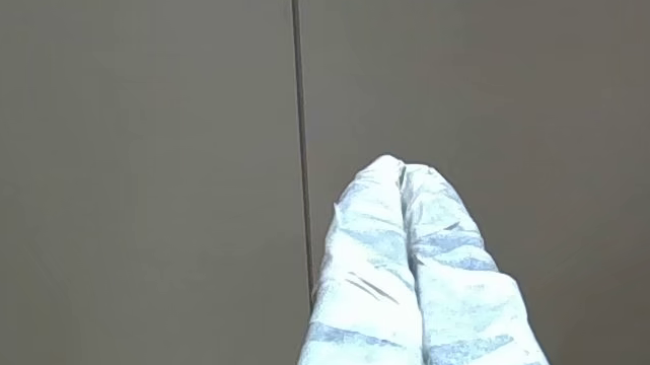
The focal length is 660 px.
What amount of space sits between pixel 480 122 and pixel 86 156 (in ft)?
1.374

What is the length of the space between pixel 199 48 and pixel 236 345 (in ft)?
1.502

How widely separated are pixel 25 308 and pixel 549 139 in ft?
2.245

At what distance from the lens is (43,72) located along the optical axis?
645mm

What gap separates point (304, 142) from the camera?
709 millimetres

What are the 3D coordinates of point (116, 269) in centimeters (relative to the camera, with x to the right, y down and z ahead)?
(-25.8, 10.8, 81.9)

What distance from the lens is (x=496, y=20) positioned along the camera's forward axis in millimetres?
628

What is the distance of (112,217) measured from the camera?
2.511 feet

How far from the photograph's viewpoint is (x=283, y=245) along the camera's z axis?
0.804 metres

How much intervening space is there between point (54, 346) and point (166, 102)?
1.464 feet

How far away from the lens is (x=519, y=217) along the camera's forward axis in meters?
0.788

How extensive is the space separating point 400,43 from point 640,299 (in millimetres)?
532

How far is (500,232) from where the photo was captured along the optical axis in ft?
2.619

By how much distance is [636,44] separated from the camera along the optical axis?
646mm

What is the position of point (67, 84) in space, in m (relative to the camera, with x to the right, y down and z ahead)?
(-0.250, -0.094, 0.655)

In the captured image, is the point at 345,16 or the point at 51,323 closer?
the point at 345,16

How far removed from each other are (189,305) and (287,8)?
0.432m

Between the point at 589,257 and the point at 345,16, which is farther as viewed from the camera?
the point at 589,257

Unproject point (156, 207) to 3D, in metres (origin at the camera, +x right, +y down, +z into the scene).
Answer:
(-0.191, 0.029, 0.756)

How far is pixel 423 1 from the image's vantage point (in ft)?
2.011
